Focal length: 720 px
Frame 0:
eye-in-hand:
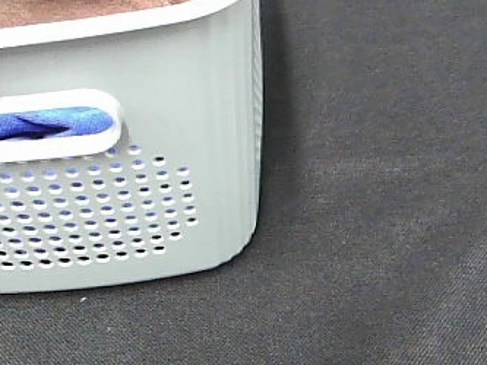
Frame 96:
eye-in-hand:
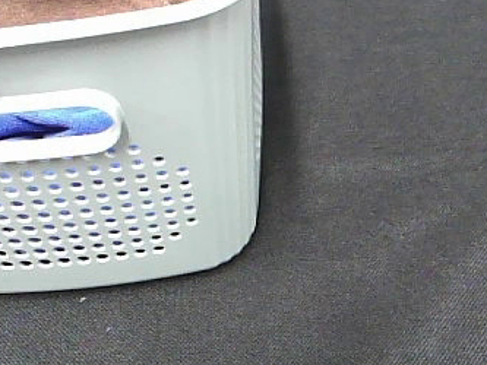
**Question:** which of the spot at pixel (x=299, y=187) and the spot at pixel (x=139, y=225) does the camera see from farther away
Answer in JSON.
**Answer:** {"answer": "spot at pixel (x=299, y=187)"}

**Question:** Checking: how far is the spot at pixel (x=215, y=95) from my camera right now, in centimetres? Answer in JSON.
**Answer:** {"answer_cm": 32.8}

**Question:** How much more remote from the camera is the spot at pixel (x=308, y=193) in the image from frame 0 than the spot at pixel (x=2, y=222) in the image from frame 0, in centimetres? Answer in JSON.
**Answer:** {"answer_cm": 10.2}

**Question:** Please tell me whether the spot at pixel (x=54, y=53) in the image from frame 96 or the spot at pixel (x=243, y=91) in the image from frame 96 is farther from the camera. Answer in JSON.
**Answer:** {"answer": "spot at pixel (x=243, y=91) in the image from frame 96"}

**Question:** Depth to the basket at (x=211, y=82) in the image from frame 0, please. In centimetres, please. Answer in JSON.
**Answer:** {"answer_cm": 32.1}

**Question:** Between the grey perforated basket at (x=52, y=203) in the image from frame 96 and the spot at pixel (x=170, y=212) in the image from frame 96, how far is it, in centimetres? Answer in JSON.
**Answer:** {"answer_cm": 6.0}

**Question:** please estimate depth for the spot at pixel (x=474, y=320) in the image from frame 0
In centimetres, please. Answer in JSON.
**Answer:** {"answer_cm": 40.2}

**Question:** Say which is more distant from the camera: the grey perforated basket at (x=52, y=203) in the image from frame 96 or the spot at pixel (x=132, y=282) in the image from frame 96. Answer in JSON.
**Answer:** {"answer": "spot at pixel (x=132, y=282) in the image from frame 96"}

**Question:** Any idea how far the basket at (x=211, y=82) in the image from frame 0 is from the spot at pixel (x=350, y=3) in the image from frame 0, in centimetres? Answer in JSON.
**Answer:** {"answer_cm": 33.2}

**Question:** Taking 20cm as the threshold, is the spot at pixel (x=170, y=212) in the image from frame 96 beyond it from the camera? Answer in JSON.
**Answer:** {"answer": true}

